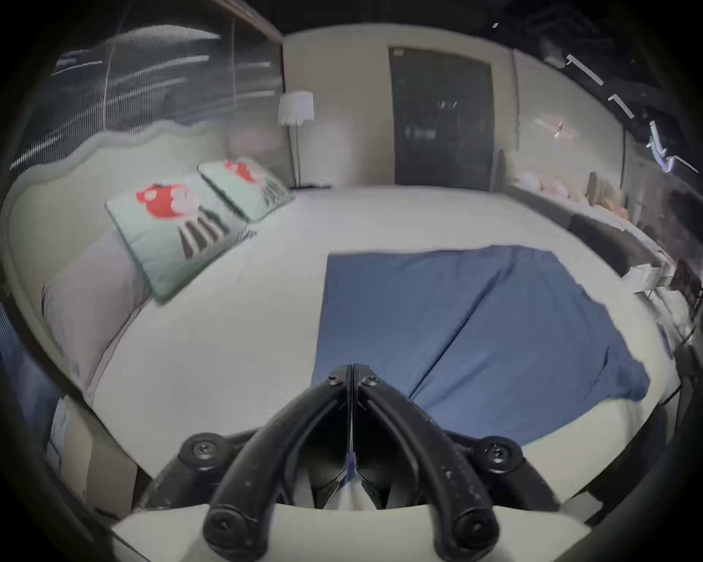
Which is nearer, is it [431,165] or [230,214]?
[230,214]

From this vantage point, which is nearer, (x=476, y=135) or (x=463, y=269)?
(x=463, y=269)

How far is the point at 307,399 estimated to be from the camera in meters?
0.07

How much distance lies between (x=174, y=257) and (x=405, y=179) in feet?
9.15

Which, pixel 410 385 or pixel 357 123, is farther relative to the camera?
pixel 357 123

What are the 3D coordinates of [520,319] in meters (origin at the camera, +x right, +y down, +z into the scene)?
(0.279, 0.063, 0.270)

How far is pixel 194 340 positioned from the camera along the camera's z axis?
292 mm

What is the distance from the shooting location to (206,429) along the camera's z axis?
17.4 centimetres

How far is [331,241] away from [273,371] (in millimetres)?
392

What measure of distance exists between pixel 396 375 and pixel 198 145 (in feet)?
4.75

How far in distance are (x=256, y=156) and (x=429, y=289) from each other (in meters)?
2.04

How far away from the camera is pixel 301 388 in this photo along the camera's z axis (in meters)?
0.23

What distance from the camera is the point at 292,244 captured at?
571 mm

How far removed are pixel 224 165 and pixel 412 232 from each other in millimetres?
879

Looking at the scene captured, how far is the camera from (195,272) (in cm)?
47.2

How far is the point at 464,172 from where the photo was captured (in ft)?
7.81

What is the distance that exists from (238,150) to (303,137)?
128.4cm

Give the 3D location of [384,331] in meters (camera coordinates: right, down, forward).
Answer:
(0.047, 0.071, 0.291)

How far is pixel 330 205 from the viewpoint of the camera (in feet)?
2.98

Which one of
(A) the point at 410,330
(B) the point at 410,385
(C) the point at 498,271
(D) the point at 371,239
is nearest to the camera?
(B) the point at 410,385

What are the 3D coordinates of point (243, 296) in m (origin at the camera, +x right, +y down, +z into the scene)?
(-0.220, 0.031, 0.388)

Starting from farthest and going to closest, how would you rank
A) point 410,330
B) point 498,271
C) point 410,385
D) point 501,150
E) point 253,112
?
point 501,150 > point 253,112 > point 498,271 > point 410,330 > point 410,385

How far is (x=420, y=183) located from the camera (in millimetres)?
2569
